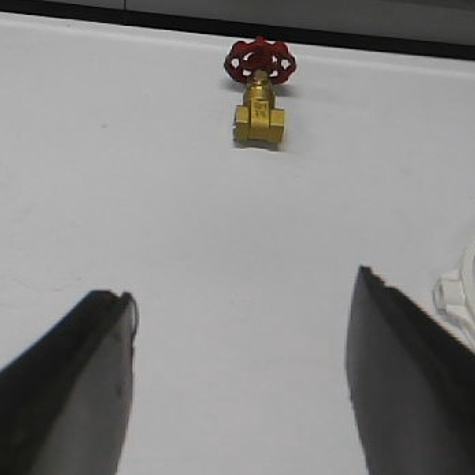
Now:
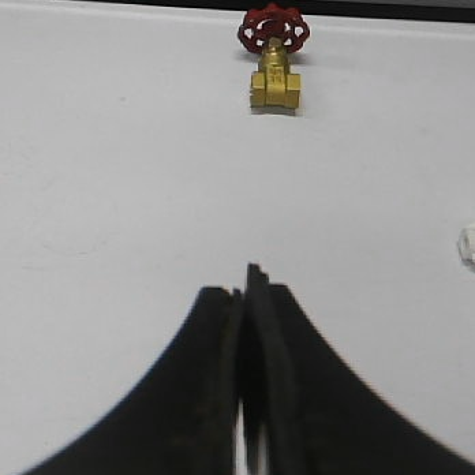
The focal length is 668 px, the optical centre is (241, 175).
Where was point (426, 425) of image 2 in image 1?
out of view
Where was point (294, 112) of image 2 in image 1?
[276, 147]
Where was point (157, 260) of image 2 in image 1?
hidden
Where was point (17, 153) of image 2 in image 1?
out of view
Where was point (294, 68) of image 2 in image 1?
[279, 101]
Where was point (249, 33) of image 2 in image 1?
[235, 63]
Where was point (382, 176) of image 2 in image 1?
[362, 218]
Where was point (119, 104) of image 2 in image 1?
[101, 131]
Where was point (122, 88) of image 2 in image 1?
[104, 114]
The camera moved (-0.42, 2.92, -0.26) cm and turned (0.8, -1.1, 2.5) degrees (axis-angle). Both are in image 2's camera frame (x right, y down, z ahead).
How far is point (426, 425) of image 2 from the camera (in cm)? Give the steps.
In image 1: out of view, so can't triangulate
Depth ≈ 32.3 cm
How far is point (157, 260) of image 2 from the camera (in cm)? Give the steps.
In image 1: hidden, so can't triangulate
Depth ≈ 37.7 cm
